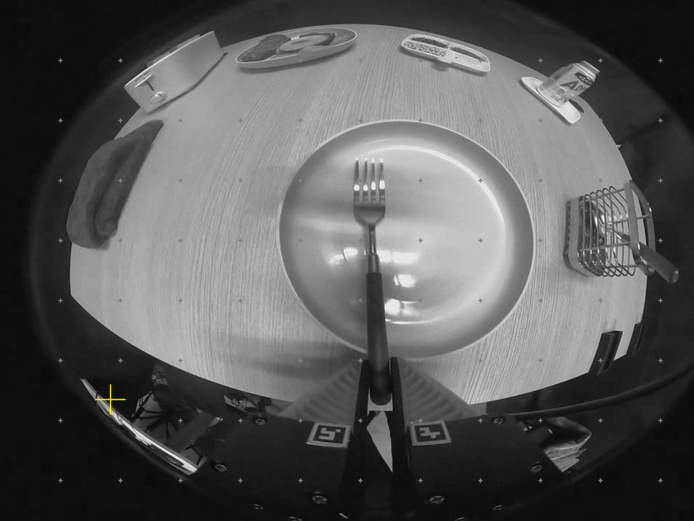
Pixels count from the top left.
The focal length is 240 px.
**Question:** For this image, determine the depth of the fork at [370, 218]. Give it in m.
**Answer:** The estimated depth of the fork at [370, 218] from the camera is 0.172 m.

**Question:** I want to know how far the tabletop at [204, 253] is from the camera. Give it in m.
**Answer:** From the viewpoint of this photo, the tabletop at [204, 253] is 0.189 m away.

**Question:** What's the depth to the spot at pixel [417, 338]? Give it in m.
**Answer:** The estimated depth of the spot at pixel [417, 338] from the camera is 0.162 m.

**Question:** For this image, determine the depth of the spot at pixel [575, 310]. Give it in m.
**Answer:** The z-distance from the camera to the spot at pixel [575, 310] is 0.175 m.

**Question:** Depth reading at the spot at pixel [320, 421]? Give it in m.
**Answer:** The distance from the camera to the spot at pixel [320, 421] is 0.076 m.

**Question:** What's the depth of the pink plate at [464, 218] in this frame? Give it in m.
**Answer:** Looking through the camera, the pink plate at [464, 218] is about 0.177 m away.

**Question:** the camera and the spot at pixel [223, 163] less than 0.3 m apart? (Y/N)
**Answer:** Y

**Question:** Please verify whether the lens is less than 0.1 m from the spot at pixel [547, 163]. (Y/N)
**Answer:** N

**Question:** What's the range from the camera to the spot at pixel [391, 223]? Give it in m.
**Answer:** The spot at pixel [391, 223] sits 0.178 m from the camera.

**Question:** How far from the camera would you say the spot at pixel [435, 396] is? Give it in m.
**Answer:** Seen from the camera, the spot at pixel [435, 396] lies at a depth of 0.088 m.

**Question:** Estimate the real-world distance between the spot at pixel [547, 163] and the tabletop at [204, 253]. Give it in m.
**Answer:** Taking depth into account, the spot at pixel [547, 163] and the tabletop at [204, 253] are 0.404 m apart.

